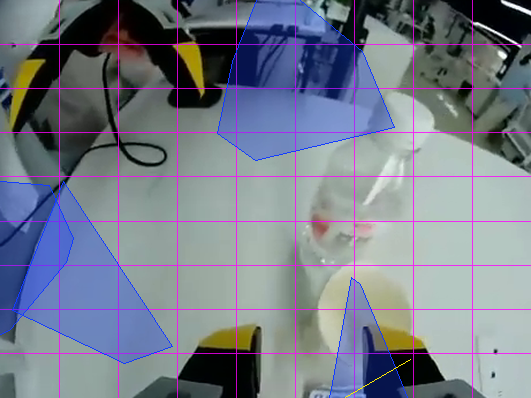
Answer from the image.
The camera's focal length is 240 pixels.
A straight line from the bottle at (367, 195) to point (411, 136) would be 0.04 metres long.
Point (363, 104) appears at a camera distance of 1.74 metres.
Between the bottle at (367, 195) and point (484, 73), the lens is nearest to the bottle at (367, 195).
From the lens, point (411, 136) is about 0.10 metres away.
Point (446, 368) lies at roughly 0.15 metres from the camera.
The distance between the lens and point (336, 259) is 0.19 metres.
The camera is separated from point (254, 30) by 0.32 metres.
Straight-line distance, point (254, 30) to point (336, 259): 0.35 metres.
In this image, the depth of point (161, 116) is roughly 0.38 metres.
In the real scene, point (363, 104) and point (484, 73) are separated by 2.91 metres, point to point.
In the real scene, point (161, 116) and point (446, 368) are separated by 0.53 metres, point to point.
